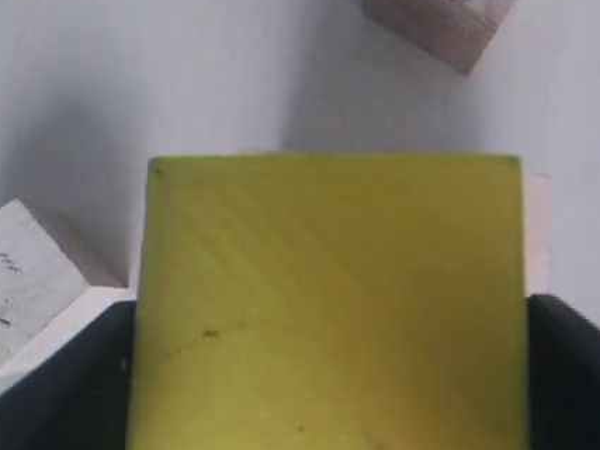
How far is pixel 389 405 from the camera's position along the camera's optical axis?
0.100 meters

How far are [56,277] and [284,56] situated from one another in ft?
0.382

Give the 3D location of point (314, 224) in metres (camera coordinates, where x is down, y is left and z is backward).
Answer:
(0.000, -0.002, -0.102)

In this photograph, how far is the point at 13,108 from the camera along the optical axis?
0.896 feet

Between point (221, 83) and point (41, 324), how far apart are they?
109mm

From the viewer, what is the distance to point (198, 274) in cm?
10.2

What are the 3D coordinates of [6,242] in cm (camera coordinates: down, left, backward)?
(0.5, 9.3, -22.6)

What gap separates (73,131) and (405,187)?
200 millimetres

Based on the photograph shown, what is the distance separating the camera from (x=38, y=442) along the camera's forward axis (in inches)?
3.22

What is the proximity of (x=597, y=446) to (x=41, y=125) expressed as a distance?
0.776ft

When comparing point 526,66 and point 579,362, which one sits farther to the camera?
point 526,66

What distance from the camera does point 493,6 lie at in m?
0.215

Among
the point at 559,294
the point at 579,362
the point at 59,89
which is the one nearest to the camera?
the point at 579,362

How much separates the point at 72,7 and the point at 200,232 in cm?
21.0

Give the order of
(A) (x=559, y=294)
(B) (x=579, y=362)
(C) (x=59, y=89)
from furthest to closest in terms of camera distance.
(C) (x=59, y=89), (A) (x=559, y=294), (B) (x=579, y=362)

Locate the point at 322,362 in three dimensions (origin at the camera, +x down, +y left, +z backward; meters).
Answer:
(0.019, -0.003, -0.101)

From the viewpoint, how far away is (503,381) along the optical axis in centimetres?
10.0

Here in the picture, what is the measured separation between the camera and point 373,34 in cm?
26.6

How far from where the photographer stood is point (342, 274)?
102 millimetres

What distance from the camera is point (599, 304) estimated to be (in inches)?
9.81

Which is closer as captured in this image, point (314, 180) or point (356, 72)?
point (314, 180)

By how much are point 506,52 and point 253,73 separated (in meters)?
0.099

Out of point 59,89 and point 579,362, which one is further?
point 59,89
